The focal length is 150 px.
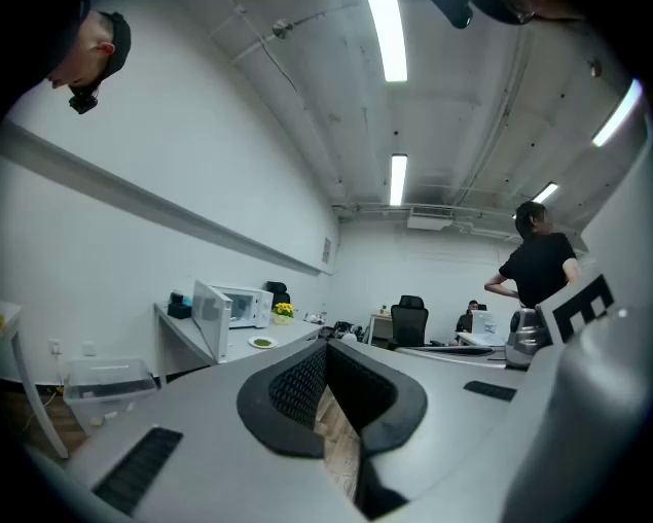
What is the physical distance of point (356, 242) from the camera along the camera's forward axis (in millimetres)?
4119

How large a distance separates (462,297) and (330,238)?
3.46 m

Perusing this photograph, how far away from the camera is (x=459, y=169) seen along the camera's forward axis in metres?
2.06

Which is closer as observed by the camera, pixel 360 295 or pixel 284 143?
pixel 284 143

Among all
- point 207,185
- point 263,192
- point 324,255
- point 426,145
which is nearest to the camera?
point 207,185

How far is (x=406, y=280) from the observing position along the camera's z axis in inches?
135.24

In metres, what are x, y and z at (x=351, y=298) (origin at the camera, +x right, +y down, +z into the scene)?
(0.617, 0.916, 3.797)

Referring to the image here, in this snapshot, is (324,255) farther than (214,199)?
Yes

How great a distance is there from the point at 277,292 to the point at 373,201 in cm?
295.6

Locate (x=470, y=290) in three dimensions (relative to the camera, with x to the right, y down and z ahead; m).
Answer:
(3.368, 0.677, 2.836)

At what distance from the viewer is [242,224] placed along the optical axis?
1438 millimetres

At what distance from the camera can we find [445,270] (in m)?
3.16

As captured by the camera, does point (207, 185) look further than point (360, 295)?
No

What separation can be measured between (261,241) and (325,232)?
6.309 feet

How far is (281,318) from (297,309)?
66.07 inches

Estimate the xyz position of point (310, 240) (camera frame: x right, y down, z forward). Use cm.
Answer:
(-30.0, -38.5, 280.4)

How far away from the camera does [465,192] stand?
7.613 ft

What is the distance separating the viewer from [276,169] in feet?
5.83

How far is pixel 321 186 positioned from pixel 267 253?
1.88 meters

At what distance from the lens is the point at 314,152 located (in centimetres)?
219.3

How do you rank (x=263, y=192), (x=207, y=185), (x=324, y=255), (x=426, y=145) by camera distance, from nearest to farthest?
(x=207, y=185) < (x=263, y=192) < (x=426, y=145) < (x=324, y=255)

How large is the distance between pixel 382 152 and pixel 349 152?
55.3cm

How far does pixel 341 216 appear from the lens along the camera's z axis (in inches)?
165.49
